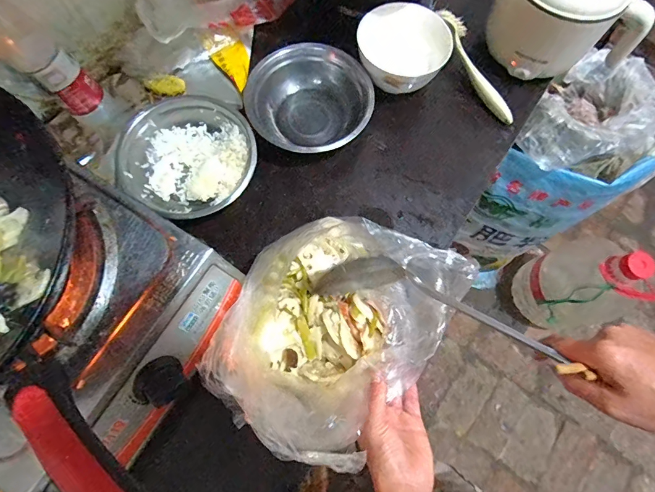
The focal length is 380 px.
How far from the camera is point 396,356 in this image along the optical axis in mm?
425

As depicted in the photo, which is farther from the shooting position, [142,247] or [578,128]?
[578,128]

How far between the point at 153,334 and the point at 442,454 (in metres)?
1.05

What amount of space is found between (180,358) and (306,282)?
0.545 feet

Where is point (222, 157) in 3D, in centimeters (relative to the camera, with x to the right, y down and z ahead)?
(-15.1, -12.8, 54.9)

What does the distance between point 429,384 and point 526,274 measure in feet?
1.55

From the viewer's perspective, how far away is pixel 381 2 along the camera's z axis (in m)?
0.58

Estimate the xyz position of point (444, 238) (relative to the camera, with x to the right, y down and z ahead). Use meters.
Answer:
(0.167, -0.011, 0.544)

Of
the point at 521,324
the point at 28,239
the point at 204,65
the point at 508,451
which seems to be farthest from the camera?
the point at 521,324

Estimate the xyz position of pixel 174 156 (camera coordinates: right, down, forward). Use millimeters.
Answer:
(-225, -132, 562)

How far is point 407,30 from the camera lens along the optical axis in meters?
0.72

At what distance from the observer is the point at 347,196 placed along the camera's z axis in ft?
1.82

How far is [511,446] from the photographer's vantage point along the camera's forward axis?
44.21 inches

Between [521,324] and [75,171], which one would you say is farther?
[521,324]

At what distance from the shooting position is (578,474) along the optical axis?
1.10m

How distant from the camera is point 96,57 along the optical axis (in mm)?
606

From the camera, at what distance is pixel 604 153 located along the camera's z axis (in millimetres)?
642

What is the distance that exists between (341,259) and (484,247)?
0.64m

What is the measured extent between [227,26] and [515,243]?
77.0 centimetres

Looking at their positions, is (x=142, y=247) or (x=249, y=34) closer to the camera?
(x=142, y=247)

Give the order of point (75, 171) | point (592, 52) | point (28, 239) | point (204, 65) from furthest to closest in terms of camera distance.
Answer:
point (592, 52) → point (204, 65) → point (75, 171) → point (28, 239)

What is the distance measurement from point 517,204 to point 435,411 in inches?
28.14

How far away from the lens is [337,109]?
1.921ft
